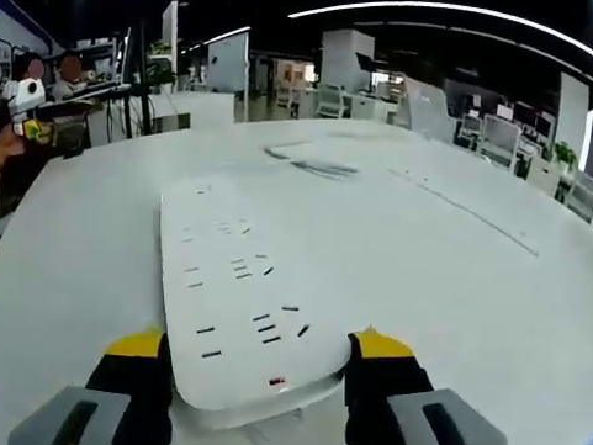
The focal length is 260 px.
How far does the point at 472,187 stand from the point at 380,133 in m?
0.394

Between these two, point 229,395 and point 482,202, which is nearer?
point 229,395

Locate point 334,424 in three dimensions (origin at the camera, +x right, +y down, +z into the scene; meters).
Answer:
(0.022, 0.094, 0.094)

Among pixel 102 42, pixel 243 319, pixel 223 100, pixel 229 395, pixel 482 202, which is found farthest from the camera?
pixel 102 42

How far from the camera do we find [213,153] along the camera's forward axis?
1.379 ft

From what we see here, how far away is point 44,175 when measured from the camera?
0.990 ft

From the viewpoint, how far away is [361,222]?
10.39 inches

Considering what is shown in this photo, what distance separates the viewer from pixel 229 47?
7.134ft

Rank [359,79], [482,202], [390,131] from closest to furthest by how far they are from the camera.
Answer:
[482,202] < [390,131] < [359,79]

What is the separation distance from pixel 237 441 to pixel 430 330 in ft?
0.440

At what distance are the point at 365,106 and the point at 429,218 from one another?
11.554ft

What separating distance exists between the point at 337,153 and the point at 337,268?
1.116 feet

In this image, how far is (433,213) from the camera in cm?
30.7

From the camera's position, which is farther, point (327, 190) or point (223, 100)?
point (223, 100)

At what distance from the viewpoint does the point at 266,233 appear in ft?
0.531

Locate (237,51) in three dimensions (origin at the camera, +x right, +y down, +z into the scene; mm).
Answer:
(-521, -1682, 2094)

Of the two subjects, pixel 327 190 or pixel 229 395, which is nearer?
pixel 229 395

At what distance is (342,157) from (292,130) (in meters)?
0.233

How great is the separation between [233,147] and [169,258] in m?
0.374

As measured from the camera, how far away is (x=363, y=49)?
16.874ft

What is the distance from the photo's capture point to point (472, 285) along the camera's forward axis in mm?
189

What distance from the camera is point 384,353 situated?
0.087 metres

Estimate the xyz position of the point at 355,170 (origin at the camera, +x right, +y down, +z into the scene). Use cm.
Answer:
(9.7, -8.3, 41.0)
